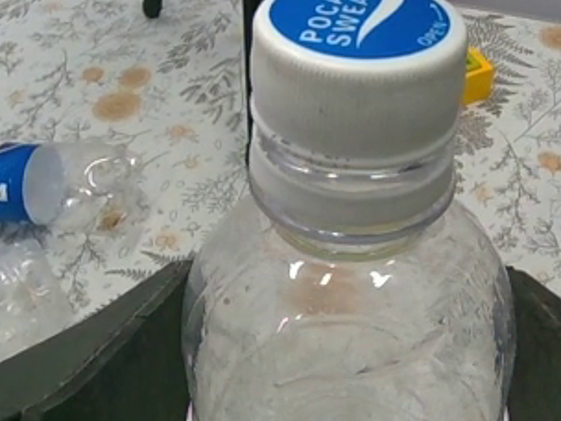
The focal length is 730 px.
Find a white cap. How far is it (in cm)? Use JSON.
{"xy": [357, 54], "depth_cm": 9.1}
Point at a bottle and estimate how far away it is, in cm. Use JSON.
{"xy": [347, 325], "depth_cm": 10.9}
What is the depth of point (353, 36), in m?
0.094
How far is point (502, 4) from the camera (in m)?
0.770
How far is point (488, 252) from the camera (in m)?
0.128
